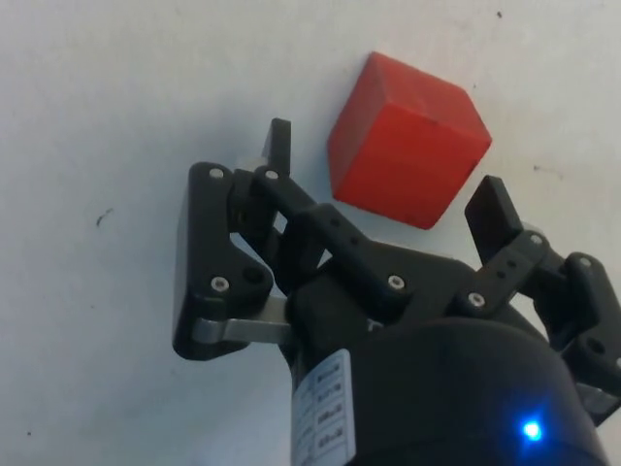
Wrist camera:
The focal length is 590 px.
Compute the depth of the red cube in camera coordinates. Give it in cm. A rough figure will do. Just the number.
Answer: 23
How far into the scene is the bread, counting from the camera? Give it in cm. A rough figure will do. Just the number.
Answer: bread not visible
